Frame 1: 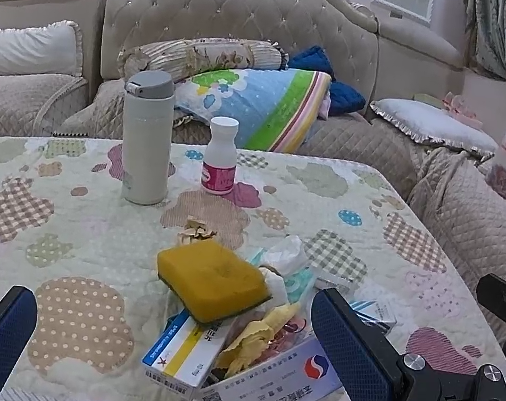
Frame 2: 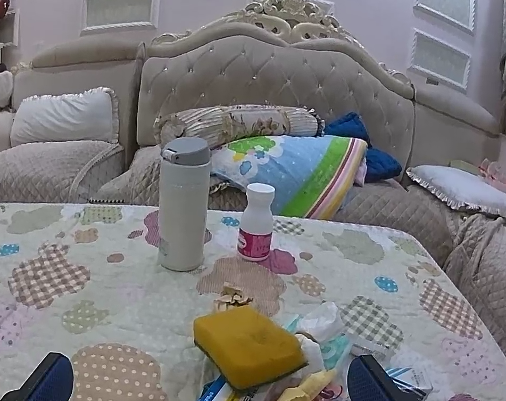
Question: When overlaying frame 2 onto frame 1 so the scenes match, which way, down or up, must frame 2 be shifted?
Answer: up

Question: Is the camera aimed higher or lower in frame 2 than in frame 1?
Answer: higher

